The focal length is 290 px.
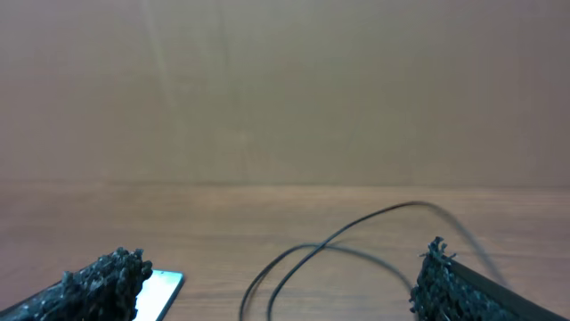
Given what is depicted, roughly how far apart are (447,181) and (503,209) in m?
0.100

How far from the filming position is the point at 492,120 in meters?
0.489

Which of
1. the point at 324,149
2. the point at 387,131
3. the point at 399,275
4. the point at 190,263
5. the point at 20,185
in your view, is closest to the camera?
the point at 399,275

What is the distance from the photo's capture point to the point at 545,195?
0.499 meters

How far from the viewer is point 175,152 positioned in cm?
65.9

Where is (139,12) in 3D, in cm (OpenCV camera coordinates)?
(-26.4, -26.9, 52.7)

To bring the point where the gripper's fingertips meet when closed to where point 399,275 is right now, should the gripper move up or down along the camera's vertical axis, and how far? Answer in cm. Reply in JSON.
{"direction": "down", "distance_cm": 12.6}

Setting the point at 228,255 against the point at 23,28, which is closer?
the point at 228,255

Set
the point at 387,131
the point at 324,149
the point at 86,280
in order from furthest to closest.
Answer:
the point at 324,149 → the point at 387,131 → the point at 86,280

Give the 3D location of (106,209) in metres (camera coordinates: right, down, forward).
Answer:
(-0.395, 0.114, 0.643)

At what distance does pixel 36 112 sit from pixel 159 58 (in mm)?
385

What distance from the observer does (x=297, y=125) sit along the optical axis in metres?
0.568

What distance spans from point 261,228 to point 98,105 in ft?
1.519

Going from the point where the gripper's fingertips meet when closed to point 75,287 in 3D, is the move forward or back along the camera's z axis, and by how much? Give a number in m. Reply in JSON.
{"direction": "back", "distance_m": 0.029}

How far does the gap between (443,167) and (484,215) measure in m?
0.109

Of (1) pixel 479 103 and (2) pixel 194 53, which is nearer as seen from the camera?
(1) pixel 479 103

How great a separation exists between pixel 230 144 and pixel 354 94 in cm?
27.5

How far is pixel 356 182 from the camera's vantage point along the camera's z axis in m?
0.599

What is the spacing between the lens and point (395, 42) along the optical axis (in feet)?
1.522

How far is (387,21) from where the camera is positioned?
0.452 m

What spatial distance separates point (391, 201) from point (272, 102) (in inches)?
11.48

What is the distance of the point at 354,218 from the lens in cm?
51.4

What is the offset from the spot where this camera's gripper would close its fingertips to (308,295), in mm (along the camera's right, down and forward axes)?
(35, 149, 294)

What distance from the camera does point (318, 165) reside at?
0.599 meters

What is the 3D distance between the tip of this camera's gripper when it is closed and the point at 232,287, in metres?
0.363

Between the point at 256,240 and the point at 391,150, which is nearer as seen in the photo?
the point at 256,240

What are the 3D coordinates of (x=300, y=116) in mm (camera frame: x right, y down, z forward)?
(34, -82, 557)
